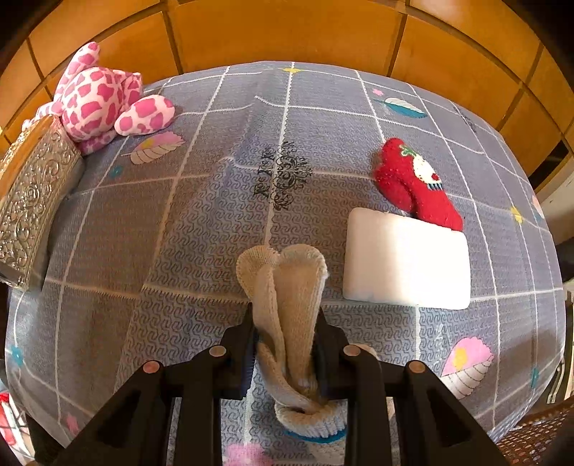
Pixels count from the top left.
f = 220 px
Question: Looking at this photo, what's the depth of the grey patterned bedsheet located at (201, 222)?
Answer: 15.1 cm

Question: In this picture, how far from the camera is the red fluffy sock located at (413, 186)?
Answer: 13.1 cm

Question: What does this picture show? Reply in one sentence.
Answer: A black two-fingered gripper reaches over a soft cream fabric item on a grey patterned cloth, with a white block, a red fuzzy item, a pink spotted plush and an ornate silver-sided box around it.

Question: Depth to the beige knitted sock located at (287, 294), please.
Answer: 8.9 cm

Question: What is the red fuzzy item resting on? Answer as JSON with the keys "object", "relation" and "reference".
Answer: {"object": "red fuzzy item", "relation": "on", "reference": "grey patterned cloth"}

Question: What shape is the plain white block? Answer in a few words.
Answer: Rectangular, with slightly rounded corners

